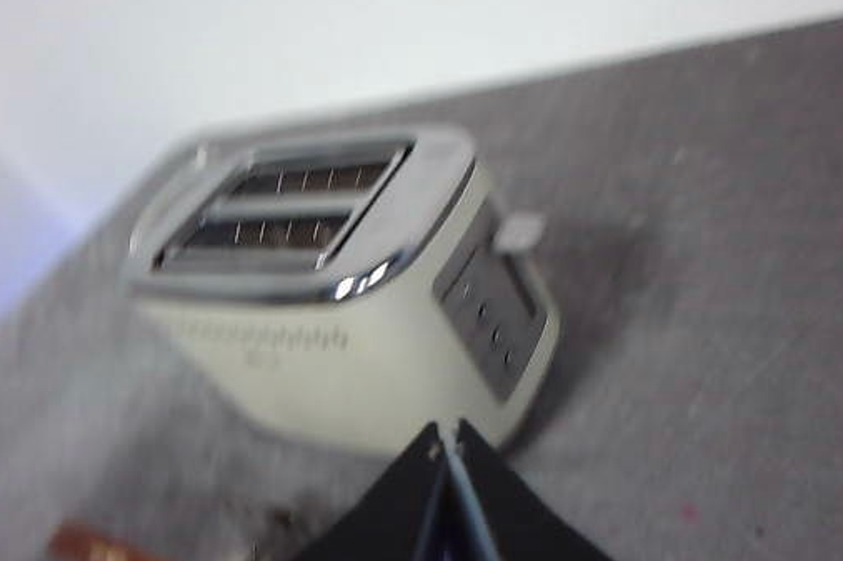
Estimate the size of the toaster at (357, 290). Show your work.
True span ≈ 26.4 cm
Opposite edges: (137, 302), (542, 281)
Span in pixels = √((542 - 137)² + (302 - 281)²) = 406 px
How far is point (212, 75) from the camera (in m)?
1.096
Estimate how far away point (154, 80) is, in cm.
115.1
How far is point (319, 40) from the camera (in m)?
0.969
